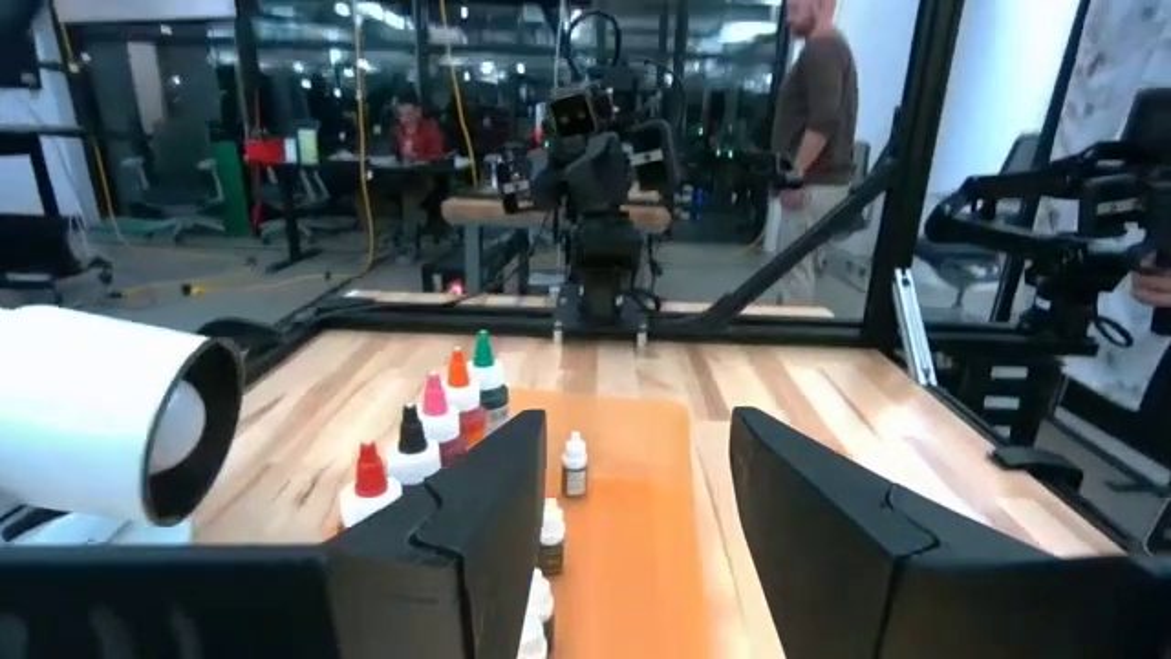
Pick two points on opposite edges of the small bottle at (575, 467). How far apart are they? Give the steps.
Physical size ≈ 5.0 cm
Edge pixels: (575, 431), (575, 496)
Size in pixels = 496 − 431 = 65 px
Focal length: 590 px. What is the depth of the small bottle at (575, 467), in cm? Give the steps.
Distance from the camera = focal length × physical size / size in pixels = 590 × 5.0 / 65 = 45.4 cm
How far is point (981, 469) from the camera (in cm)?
50.3
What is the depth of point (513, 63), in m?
4.177
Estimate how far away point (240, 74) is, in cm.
424.6
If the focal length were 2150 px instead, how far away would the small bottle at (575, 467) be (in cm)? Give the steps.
Distance from the camera = focal length × physical size / size in pixels = 2150 × 5.0 / 65 = 165.4 cm
